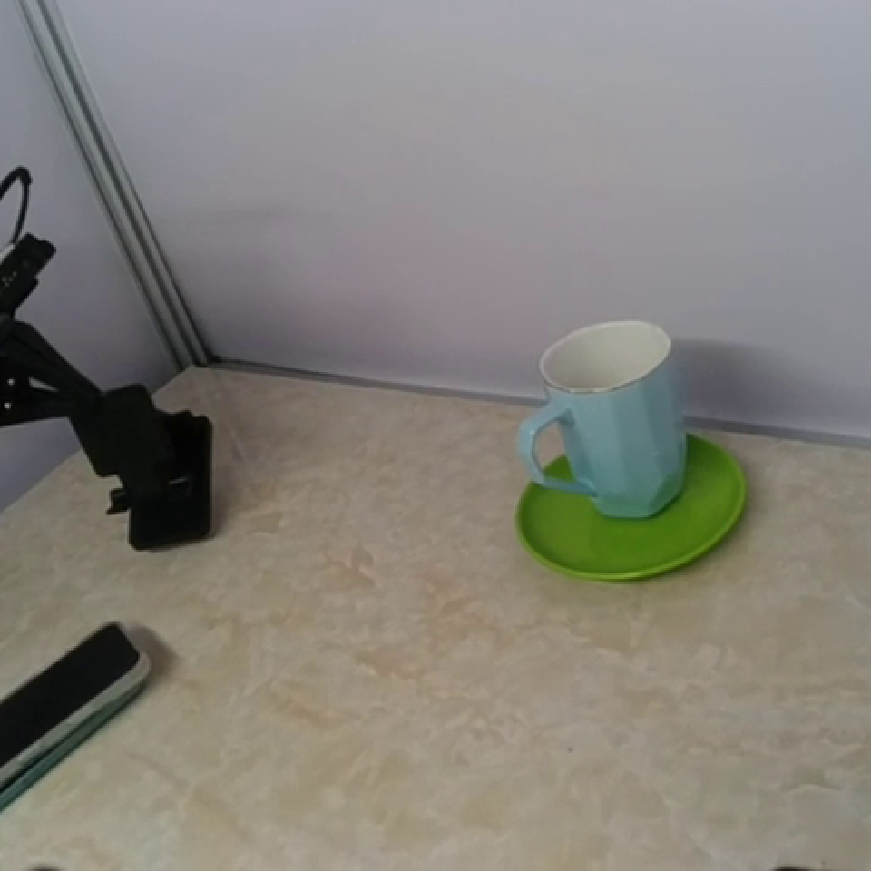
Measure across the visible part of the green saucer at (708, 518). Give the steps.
Actual span ~ 14.5 cm
Edges: (529, 549), (746, 484)
Span in the image = sqrt((746 - 529)**2 + (549 - 484)**2) = 227 px
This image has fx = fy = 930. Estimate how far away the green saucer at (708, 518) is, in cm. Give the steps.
Depth = focal length * actual span / span in the image = 930 * 14.5 / 227 = 59.4 cm
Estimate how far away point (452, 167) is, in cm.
70.3
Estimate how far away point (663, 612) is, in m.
0.531
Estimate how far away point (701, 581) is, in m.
0.543
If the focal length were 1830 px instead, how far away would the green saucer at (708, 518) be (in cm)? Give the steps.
Depth = focal length * actual span / span in the image = 1830 * 14.5 / 227 = 116.9 cm
